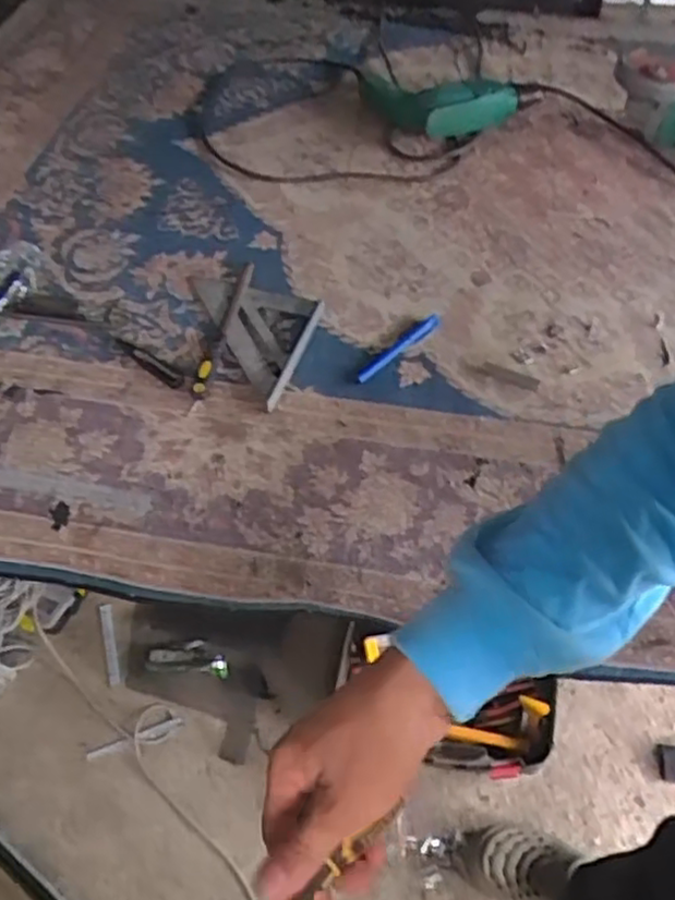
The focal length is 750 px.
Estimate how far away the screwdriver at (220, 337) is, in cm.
88.3
